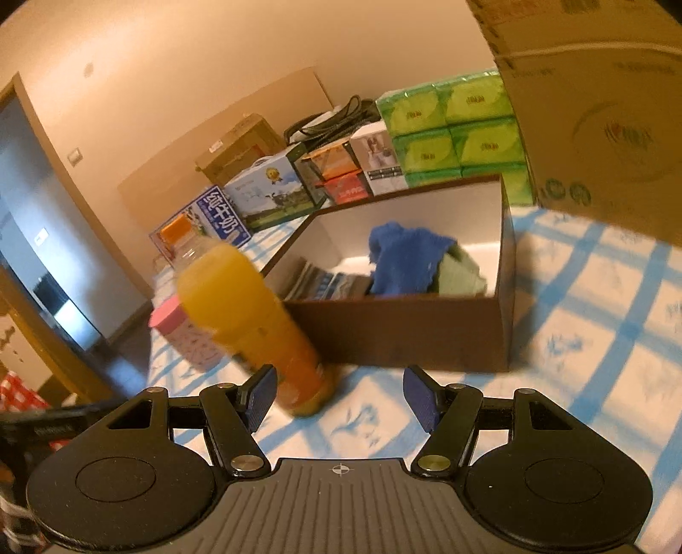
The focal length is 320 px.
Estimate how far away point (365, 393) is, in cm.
36.4
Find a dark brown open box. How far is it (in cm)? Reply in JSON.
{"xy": [405, 337], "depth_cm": 31.3}
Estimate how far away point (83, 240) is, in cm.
218.4
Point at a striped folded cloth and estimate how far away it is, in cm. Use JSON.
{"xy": [328, 284], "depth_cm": 51.6}
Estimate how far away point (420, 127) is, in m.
0.53
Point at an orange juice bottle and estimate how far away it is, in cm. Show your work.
Location: (252, 315)
Edges: (212, 340), (274, 293)
Size in the image = sqrt((274 - 212)^2 + (340 - 293)^2) = 78 px
True size ≈ 8.2 cm
Distance = focal length * true size / size in the image = 320 * 8.2 / 78 = 33.6 cm
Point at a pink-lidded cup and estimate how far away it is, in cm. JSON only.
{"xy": [183, 333], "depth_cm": 51.2}
